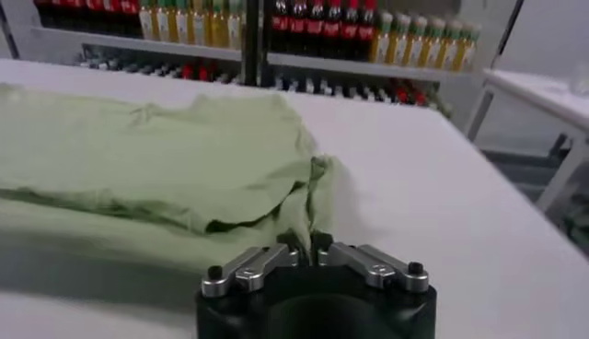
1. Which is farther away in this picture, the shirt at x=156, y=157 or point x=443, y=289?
the shirt at x=156, y=157
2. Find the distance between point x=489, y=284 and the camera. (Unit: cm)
26.3 centimeters
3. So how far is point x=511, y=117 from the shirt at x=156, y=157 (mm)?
2348 millimeters
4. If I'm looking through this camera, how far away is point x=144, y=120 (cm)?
42.5 centimeters
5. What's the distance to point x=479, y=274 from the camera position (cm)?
27.1 centimeters
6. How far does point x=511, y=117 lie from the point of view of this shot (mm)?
2022 millimeters
